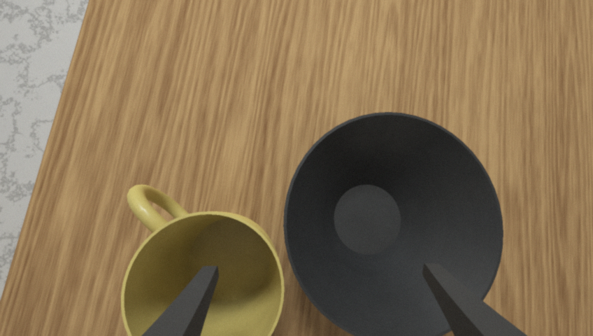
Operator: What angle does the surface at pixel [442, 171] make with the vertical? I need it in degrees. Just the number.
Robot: 38
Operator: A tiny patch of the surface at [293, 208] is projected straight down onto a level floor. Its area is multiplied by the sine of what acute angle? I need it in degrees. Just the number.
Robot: 36
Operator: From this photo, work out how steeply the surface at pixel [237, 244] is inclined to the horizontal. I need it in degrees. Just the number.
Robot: 0
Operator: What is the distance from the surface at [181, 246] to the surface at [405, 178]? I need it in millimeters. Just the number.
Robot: 195
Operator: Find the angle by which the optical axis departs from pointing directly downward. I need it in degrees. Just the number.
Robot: 10
